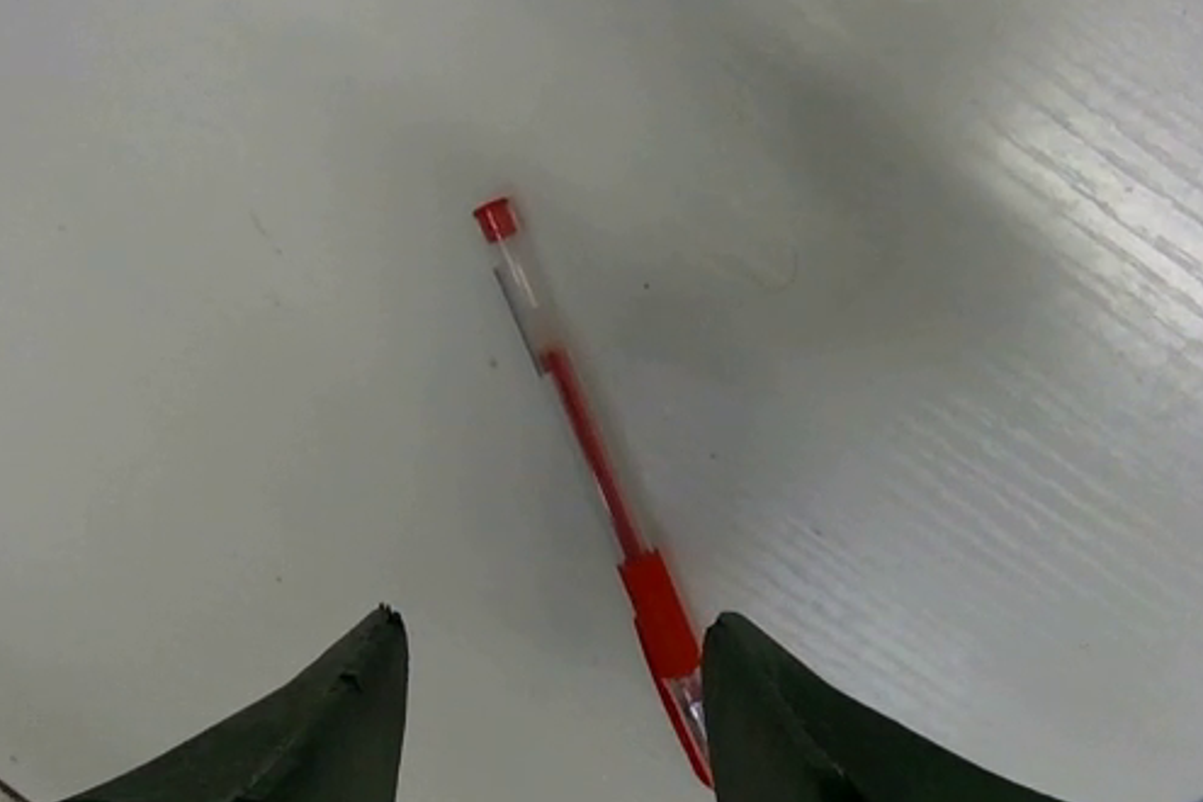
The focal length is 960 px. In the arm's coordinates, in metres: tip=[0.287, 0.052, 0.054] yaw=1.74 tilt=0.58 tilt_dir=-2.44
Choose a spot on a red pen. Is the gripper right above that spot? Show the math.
Red pen: at (664, 628)
Going straight down, the gripper lands at: (657, 482)
Gap right in the image ≈ 0.004 m
Gap up in the image ≈ -0.034 m
Image right, in the arm's axes = (cos(yaw), sin(yaw)) = (cos(1.74), sin(1.74)) = (-0.168, 0.986)
Image up, in the arm's axes = (-sin(yaw), cos(yaw)) = (-0.986, -0.168)
Move = gap right · image right + gap up · image up = 0.004 · (-0.168, 0.986) + (-0.034) · (-0.986, -0.168) = (0.033, 0.010) m
Target = tip + move = (0.287, 0.052) + (0.033, 0.010) = (0.320, 0.062) m
Length of the move = √(0.033² + 0.010²) = 0.034 m
Lined up (within 0.02 m)? 0.034 ≥ 0.02, so no
